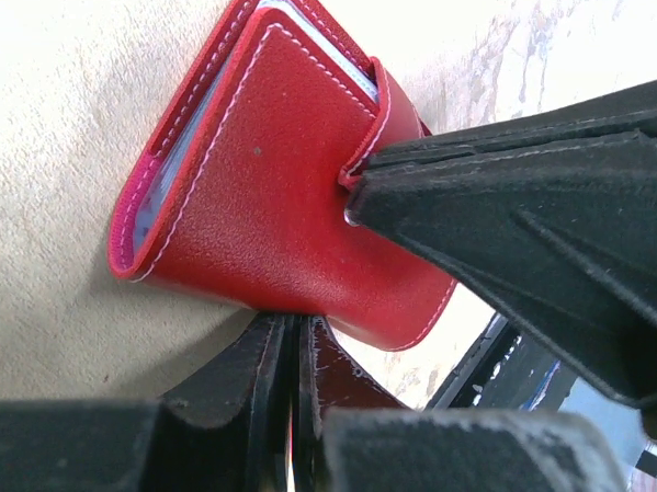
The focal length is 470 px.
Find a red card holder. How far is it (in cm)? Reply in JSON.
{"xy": [275, 124], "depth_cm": 10.9}
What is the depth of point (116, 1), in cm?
10.1
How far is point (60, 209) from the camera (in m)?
0.103
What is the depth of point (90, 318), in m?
0.113
